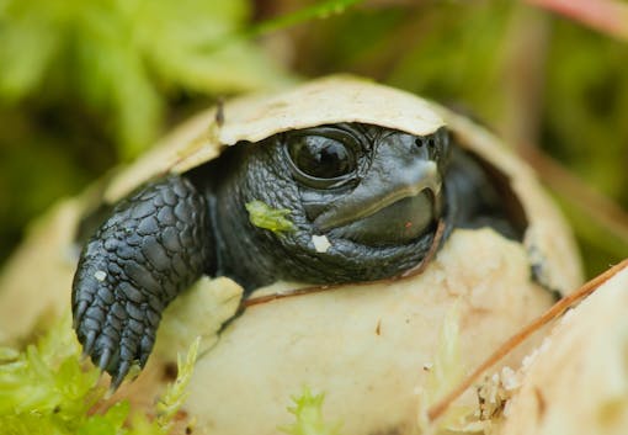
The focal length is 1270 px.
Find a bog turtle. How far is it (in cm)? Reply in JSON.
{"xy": [293, 206], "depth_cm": 6.9}
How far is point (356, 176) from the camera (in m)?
0.067
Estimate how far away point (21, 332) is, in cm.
8.1
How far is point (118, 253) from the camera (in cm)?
6.8
